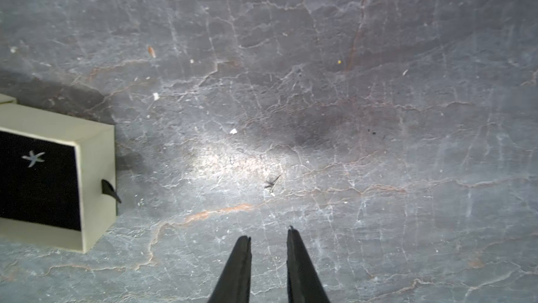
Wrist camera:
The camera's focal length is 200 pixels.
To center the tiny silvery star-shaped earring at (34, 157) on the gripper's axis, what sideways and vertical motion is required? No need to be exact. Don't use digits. Six inches left / one inch up.
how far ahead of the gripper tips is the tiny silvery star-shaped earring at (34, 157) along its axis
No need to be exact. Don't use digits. Two inches.
